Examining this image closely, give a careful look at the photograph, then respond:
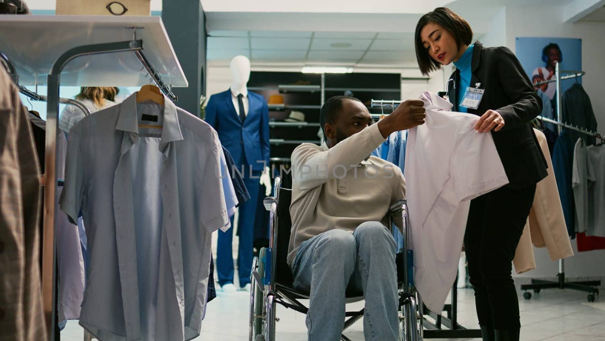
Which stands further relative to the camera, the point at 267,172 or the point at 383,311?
the point at 267,172

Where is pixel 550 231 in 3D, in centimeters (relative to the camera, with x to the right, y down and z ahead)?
(118, 29, 265)

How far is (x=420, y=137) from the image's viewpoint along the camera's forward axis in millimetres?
2187

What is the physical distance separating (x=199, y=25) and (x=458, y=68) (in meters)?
3.73

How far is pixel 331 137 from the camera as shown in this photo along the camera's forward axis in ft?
7.63

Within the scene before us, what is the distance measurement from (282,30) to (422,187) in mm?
4504

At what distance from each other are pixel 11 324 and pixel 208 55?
7.08 metres

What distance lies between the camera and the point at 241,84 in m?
5.14

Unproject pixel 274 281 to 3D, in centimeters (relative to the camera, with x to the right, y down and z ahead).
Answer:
(-10, 40, 201)

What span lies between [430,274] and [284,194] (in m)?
0.72

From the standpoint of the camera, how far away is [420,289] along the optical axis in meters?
2.06

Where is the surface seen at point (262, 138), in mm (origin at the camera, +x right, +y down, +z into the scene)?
(-373, -299, 5215)

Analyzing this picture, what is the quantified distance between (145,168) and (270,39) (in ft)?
17.1

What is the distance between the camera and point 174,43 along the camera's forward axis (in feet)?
17.8

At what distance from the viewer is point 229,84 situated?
8.95 metres

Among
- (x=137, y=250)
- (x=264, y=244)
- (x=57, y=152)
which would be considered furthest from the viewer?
(x=264, y=244)

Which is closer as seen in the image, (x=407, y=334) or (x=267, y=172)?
(x=407, y=334)

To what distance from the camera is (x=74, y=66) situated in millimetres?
2066

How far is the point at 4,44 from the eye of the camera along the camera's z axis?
181 cm

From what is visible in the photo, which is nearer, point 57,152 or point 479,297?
point 57,152

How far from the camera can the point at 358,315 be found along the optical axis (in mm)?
2040

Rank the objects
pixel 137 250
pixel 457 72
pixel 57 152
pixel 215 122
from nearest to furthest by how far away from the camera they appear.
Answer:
1. pixel 57 152
2. pixel 137 250
3. pixel 457 72
4. pixel 215 122

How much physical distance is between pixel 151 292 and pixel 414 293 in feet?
2.98
